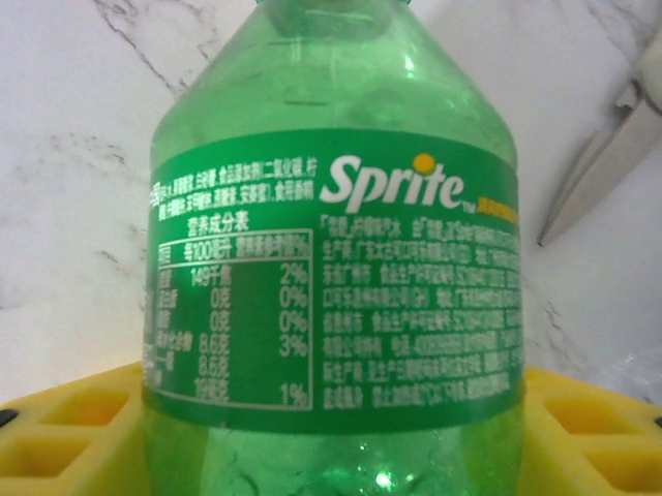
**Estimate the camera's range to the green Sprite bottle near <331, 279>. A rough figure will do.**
Roughly 6cm.

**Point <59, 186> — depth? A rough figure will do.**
Roughly 9cm.

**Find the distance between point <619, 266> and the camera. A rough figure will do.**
Roughly 13cm.

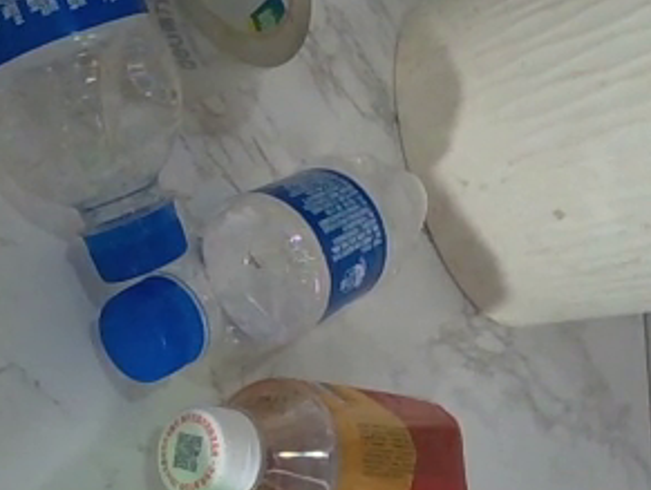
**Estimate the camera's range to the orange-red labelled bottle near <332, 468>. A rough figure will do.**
Roughly 28cm.

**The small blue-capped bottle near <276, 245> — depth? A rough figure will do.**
Roughly 29cm.

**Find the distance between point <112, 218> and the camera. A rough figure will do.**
Roughly 26cm.

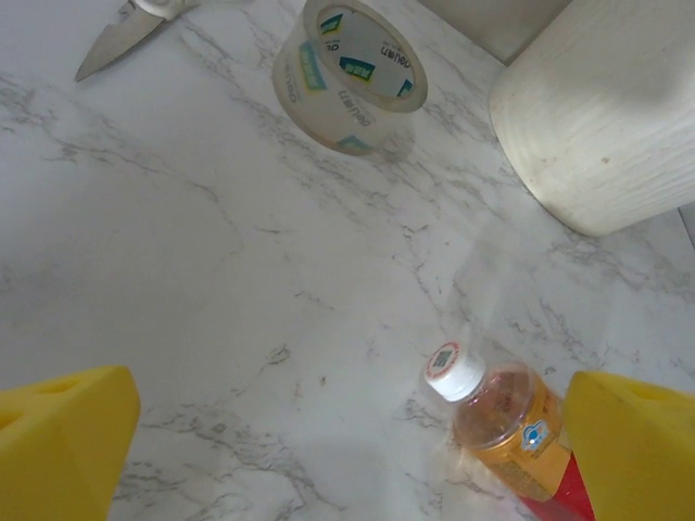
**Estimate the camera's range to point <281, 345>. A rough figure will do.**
Roughly 22cm.

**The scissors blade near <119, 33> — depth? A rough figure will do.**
Roughly 24cm.

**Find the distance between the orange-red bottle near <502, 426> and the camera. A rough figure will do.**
Roughly 22cm.

